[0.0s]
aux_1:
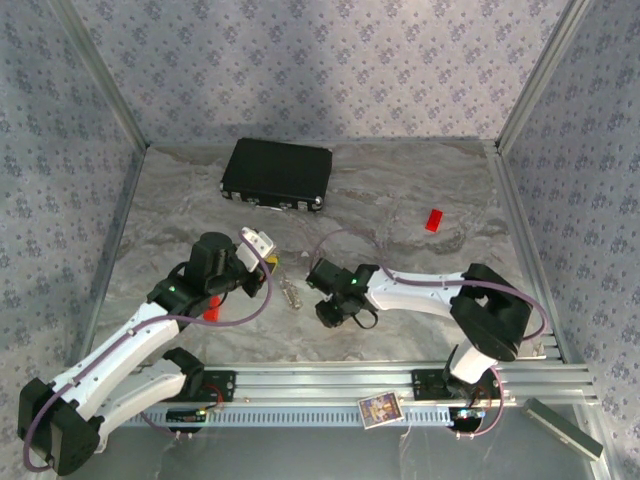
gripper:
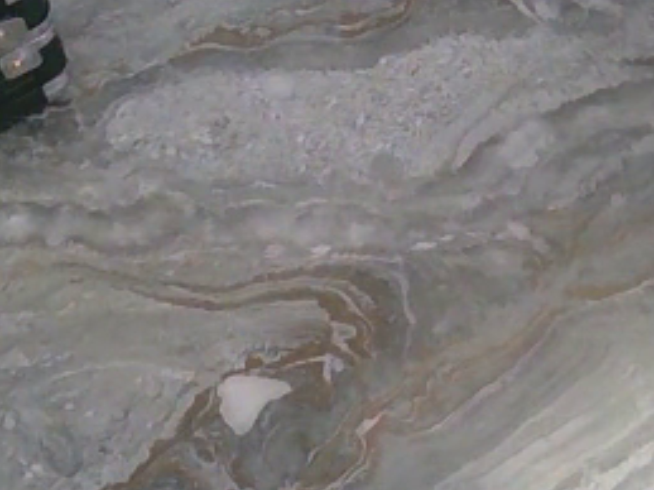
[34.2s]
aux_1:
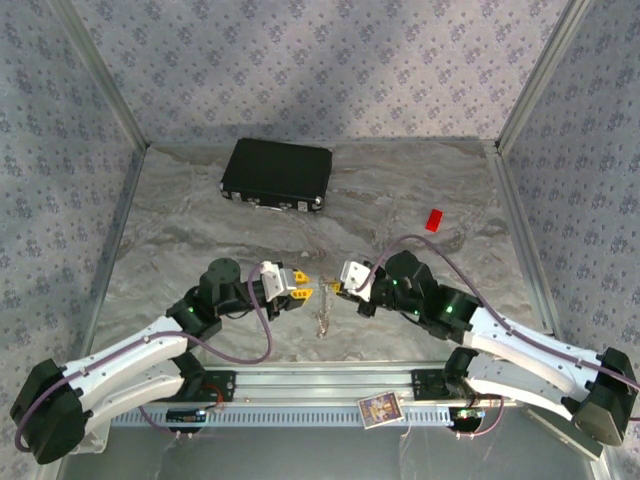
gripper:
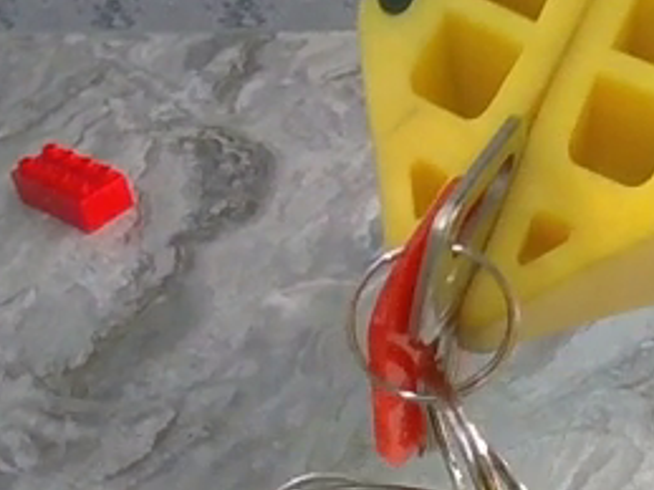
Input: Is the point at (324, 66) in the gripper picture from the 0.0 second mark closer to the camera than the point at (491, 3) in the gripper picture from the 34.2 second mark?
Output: no
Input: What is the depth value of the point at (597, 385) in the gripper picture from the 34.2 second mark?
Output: 377 millimetres
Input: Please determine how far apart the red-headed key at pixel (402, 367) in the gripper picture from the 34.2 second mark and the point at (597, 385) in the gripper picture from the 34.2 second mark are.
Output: 284 millimetres
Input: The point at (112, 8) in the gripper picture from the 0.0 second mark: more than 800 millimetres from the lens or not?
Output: no
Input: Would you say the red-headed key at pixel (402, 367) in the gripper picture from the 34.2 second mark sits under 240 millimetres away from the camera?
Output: yes
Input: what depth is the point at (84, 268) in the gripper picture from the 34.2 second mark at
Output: 492 millimetres
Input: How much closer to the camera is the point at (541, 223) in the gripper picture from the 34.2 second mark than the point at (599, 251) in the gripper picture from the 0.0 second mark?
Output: 207 millimetres
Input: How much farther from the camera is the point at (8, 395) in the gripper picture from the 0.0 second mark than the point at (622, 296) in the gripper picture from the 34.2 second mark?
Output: 186 millimetres
